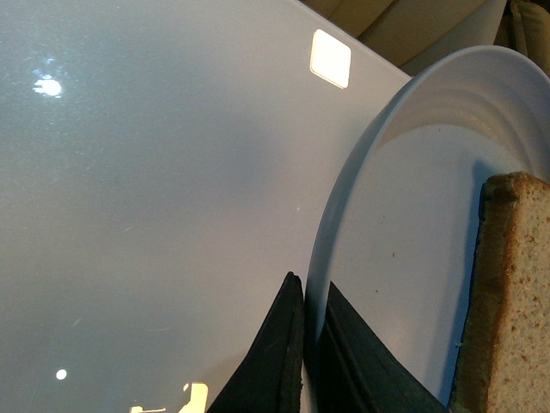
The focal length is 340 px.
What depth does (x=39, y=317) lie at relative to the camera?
0.288m

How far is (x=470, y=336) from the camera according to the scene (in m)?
0.144

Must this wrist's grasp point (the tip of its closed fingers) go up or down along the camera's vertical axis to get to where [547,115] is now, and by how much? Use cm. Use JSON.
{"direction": "up", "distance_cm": 6.7}

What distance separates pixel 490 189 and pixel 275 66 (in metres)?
0.402

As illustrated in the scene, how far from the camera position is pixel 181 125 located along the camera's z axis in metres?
0.397

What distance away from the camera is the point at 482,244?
15.4 centimetres

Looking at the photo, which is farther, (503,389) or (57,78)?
(57,78)

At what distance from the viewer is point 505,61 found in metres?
0.135

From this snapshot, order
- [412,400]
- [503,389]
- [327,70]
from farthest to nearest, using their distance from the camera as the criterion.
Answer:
[327,70] > [503,389] > [412,400]

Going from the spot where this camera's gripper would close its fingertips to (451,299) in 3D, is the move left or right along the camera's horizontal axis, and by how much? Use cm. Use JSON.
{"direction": "right", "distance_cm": 6.7}

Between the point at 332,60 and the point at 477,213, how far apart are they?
477 mm

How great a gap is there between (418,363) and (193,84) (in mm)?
387

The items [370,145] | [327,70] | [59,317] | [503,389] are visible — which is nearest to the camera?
[370,145]

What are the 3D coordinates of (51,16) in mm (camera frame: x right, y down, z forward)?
(-225, -196, 343)

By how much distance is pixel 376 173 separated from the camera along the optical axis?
0.124 m

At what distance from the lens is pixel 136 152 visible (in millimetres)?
362

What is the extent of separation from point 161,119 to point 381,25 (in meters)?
0.604

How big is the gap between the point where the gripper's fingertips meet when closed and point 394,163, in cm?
6.0

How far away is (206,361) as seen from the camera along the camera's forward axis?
0.359 m

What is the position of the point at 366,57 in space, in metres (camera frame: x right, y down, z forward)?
(0.166, -0.278, 0.616)

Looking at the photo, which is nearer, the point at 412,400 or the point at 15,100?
the point at 412,400

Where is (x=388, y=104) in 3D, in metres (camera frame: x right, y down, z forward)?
(0.033, -0.030, 0.097)

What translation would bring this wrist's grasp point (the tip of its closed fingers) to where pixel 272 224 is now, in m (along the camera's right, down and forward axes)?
(-0.011, -0.005, 0.335)

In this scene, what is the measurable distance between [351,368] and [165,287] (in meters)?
0.314

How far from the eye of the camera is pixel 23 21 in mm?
329

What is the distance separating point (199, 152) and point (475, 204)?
31.1cm

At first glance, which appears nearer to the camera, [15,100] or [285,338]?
[285,338]
